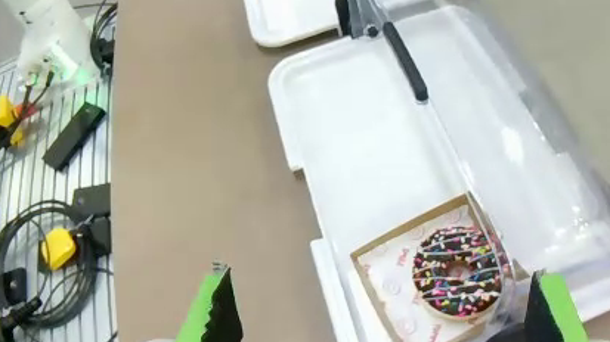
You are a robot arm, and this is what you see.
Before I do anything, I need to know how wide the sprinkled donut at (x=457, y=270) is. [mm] 83 mm
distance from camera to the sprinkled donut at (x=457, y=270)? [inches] 19.8 in
